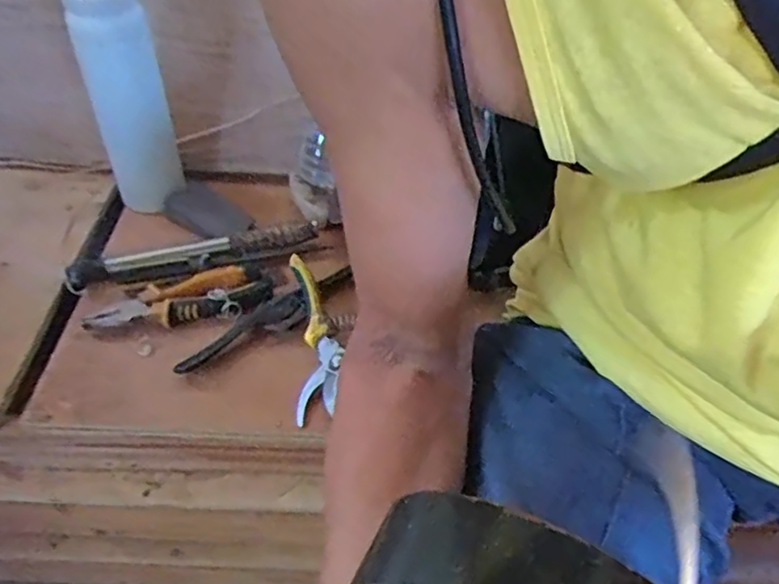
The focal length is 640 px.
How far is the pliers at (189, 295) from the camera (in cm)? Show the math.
Edges: (81, 322), (274, 284)
Physical size across the view: about 17.3 cm
Size in pixels = sqrt((274 - 81)^2 + (322 - 284)^2) = 197 px
Distance = focal length * physical size / size in pixels = 640 * 17.3 / 197 = 56.2 cm
